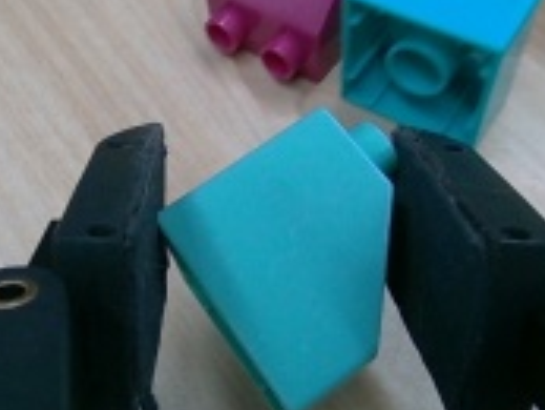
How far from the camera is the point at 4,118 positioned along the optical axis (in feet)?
0.522

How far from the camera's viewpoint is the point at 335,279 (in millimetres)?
91

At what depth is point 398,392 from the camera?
0.397 ft

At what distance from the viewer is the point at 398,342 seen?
12.0cm

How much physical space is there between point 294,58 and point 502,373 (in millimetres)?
91

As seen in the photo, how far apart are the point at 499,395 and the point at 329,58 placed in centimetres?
9.5

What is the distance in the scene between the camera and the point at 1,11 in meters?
0.180

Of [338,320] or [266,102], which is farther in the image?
[266,102]

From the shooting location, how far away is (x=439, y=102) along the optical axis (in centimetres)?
14.5

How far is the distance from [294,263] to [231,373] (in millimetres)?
41

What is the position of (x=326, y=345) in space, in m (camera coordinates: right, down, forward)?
(0.007, 0.018, 0.088)

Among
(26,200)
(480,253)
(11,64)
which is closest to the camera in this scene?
(480,253)

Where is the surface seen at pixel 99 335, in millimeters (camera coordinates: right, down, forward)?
(-19, 14, 75)

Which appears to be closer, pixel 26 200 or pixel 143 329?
pixel 143 329

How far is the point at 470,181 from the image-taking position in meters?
0.086

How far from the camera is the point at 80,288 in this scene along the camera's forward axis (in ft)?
0.241

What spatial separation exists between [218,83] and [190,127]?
1.4 cm
